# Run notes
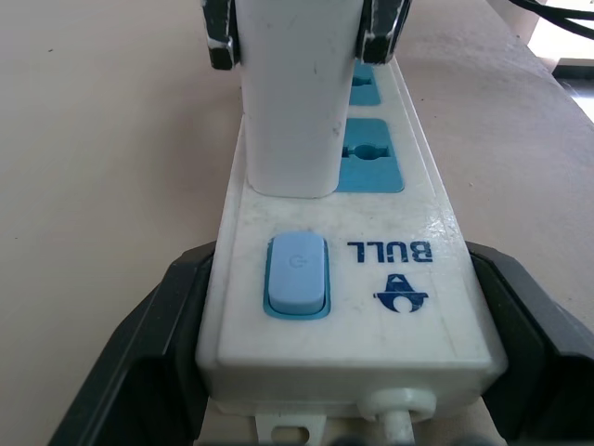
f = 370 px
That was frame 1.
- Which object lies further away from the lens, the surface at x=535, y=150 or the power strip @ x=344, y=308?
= surface at x=535, y=150
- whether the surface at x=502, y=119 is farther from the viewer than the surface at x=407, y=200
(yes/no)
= Yes.
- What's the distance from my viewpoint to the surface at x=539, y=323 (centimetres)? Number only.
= 6.2
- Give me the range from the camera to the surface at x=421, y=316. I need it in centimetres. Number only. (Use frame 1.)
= 7.2
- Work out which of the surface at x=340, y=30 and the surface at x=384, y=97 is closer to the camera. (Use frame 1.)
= surface at x=340, y=30
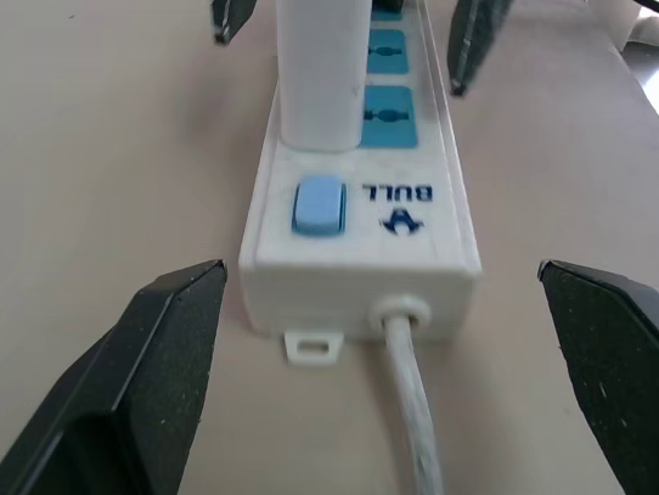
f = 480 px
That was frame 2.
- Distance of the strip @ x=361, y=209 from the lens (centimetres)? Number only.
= 12.3
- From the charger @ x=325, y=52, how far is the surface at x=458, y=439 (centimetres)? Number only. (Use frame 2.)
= 10.1
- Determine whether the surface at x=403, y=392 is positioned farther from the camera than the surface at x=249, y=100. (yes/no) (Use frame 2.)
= No.
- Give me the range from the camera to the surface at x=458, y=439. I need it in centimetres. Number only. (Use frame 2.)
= 11.8
